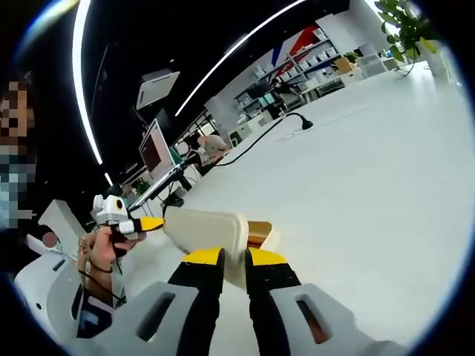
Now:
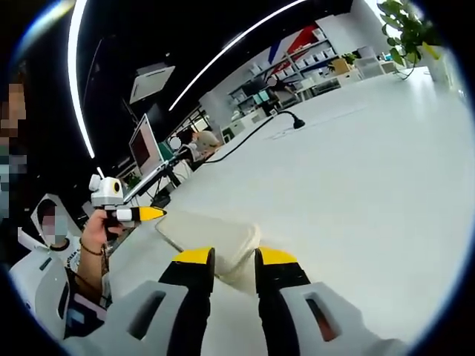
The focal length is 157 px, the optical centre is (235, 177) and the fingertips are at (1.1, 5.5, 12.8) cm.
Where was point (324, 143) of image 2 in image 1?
[332, 142]
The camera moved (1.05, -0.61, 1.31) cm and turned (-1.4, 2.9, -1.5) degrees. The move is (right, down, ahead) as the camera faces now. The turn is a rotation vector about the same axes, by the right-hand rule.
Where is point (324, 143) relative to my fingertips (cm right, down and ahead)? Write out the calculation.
In image 1: (332, 142)
Lens distortion: too large to triangulate
Depth: about 24.6 cm
Right of the camera: about 16.1 cm
Down from the camera: about -6.2 cm
From the fingertips = (right, down, depth) - fingertips = (16.1, -6.2, 24.6) - (1.1, 5.5, 12.8) = (15.0, -11.7, 11.8) cm
Is that point where the fingertips would close? no
